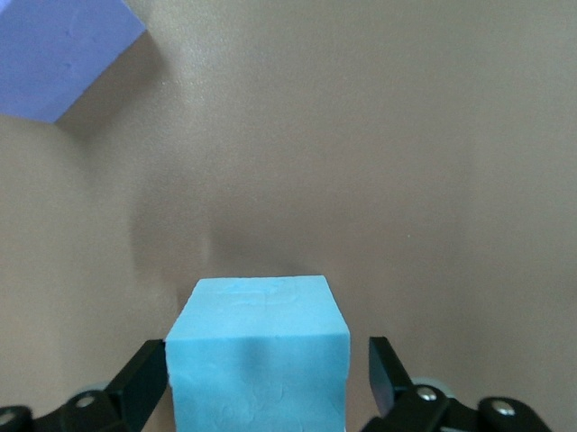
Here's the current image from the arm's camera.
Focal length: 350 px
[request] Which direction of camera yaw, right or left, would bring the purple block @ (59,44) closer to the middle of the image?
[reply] left
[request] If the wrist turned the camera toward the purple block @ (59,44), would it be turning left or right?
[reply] left
